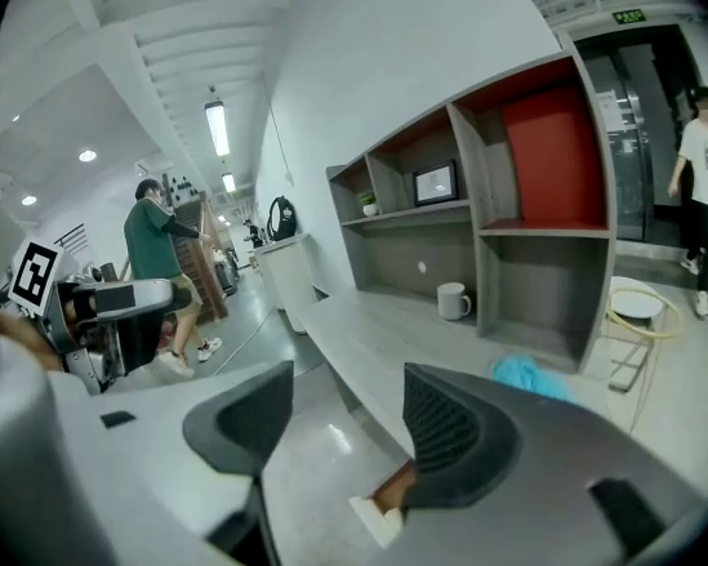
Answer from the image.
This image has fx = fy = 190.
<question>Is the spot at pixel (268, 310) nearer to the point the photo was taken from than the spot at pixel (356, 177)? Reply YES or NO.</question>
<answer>NO</answer>
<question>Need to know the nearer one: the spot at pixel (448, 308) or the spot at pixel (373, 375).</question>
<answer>the spot at pixel (373, 375)</answer>
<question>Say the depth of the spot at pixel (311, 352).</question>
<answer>approx. 1331 millimetres</answer>
